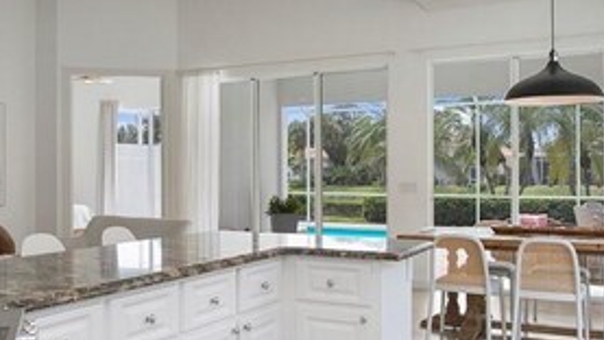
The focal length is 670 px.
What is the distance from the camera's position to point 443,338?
496cm

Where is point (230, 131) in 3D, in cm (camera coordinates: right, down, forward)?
(-89, -46, 811)

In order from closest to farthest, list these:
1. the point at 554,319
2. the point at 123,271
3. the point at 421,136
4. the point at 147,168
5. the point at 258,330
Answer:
1. the point at 123,271
2. the point at 258,330
3. the point at 554,319
4. the point at 421,136
5. the point at 147,168

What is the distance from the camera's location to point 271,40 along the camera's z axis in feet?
23.9

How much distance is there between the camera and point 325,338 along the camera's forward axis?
2900mm

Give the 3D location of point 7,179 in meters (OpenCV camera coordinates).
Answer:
(-3.02, 0.10, 6.69)

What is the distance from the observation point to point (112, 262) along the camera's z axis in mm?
2457

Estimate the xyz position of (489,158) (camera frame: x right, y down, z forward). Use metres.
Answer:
(1.87, -0.12, 6.90)

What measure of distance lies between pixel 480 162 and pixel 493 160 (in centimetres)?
13

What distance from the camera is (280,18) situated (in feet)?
23.8

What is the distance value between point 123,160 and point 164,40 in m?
1.72

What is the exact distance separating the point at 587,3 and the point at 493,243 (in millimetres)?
2732

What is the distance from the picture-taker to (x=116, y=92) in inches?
340

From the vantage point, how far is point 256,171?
814 centimetres

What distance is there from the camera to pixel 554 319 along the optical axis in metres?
5.65

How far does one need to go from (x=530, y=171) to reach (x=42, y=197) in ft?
16.2

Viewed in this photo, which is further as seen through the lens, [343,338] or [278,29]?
[278,29]

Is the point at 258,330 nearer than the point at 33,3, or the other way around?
the point at 258,330

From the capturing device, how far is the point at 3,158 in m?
6.61

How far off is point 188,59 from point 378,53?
2216 mm

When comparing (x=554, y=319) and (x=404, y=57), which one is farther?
(x=404, y=57)

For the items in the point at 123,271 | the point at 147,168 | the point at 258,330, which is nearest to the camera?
the point at 123,271

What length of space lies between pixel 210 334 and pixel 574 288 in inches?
106
